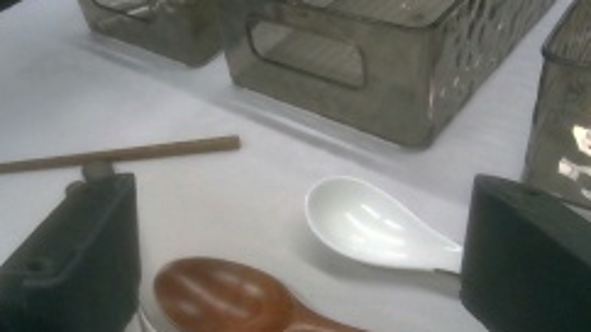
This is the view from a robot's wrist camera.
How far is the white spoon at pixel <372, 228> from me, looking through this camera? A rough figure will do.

~247 mm

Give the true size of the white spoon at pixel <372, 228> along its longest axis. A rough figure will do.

~71 mm

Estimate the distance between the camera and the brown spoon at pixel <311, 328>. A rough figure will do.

~216 mm

